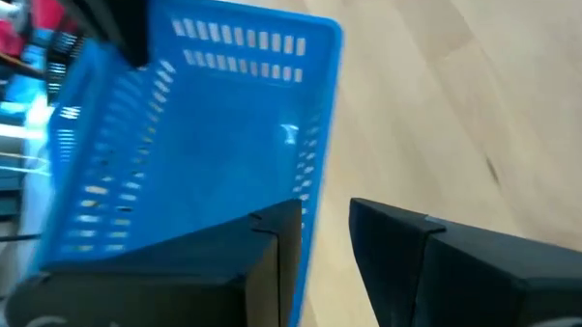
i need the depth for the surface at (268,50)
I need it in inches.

I'd estimate 7.0 in.

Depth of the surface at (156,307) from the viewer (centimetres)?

3.7 cm or so.

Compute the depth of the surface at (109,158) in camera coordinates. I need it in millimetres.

It's 165 mm away.

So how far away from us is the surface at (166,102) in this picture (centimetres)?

About 19.5 cm.

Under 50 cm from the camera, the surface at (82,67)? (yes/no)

Yes.

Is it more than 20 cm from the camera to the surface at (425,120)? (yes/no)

Yes.

